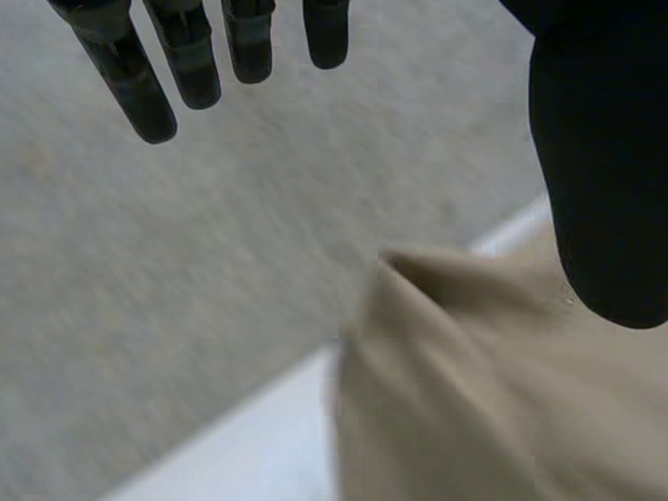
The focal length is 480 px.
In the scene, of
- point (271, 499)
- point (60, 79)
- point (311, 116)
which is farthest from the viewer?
point (311, 116)

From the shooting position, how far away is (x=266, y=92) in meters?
0.656

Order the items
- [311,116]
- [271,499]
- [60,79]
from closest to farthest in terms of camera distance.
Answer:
[271,499]
[60,79]
[311,116]

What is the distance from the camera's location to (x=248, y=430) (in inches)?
23.14

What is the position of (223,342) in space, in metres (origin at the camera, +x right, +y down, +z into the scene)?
(-0.149, 0.124, 0.654)

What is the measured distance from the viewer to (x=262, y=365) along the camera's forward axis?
0.671 metres

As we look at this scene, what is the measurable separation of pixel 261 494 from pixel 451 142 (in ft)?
1.826

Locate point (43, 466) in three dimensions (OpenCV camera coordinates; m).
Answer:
(-0.356, 0.264, 0.592)

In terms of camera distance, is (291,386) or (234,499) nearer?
(234,499)

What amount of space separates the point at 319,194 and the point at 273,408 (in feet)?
0.968

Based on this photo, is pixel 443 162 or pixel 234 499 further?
pixel 443 162

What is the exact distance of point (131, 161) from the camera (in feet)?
1.989

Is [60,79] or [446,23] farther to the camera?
[446,23]

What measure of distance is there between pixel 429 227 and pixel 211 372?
0.383 m

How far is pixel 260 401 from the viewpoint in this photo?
0.645 meters

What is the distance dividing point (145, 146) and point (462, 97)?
47.8cm

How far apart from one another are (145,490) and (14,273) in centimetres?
30.4

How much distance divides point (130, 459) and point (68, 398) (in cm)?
11.3

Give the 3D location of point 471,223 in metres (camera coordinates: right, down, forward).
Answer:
(0.220, -0.043, 0.767)

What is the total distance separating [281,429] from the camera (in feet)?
1.803

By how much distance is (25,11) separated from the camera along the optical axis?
0.561m

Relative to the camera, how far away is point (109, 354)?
0.609 m

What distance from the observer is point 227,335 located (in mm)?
654
